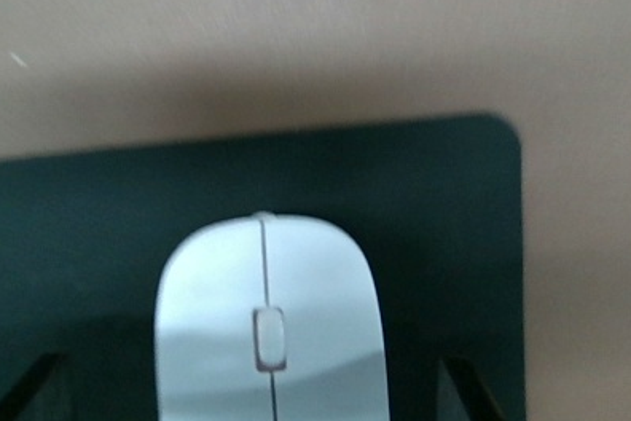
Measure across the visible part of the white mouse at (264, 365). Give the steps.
Actual size ≈ 5.8 cm
Opposite edges: (156, 369), (384, 361)
Apparent size = √((384 − 156)² + (369 − 361)²) = 228 px
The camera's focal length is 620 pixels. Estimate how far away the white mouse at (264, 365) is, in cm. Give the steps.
Depth = focal length × actual size ÷ apparent size = 620 × 5.8 ÷ 228 = 15.8 cm
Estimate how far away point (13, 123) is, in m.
0.158
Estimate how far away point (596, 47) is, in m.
0.161
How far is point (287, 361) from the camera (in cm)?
15.7
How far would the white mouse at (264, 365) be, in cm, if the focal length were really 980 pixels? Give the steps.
Depth = focal length × actual size ÷ apparent size = 980 × 5.8 ÷ 228 = 24.9 cm
